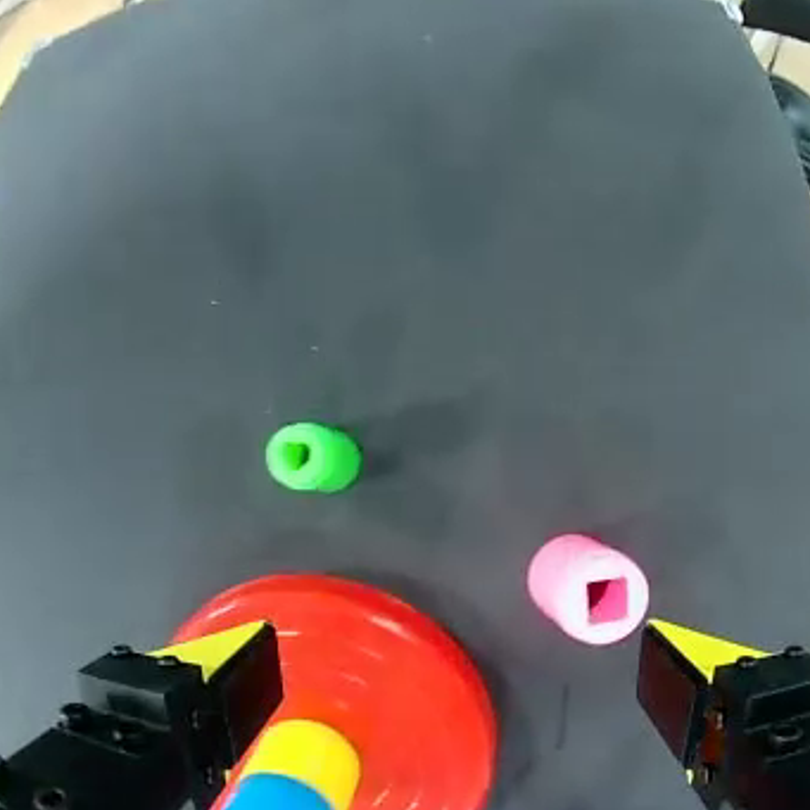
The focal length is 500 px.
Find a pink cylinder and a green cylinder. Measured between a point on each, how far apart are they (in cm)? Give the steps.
Pink cylinder: at (604, 602), depth ~ 18.4 cm
Green cylinder: at (307, 457), depth ~ 18.0 cm
Gap across the image ~ 12.5 cm
Depth gap = 18.4 - 18.0 = 0.4 cm
Total distance = sqrt(gap across the image**2 + depth gap**2) = sqrt(12.5**2 + 0.4**2) = 12.5 cm
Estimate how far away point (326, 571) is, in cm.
21.8
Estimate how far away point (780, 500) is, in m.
0.234
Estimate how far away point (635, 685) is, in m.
0.224
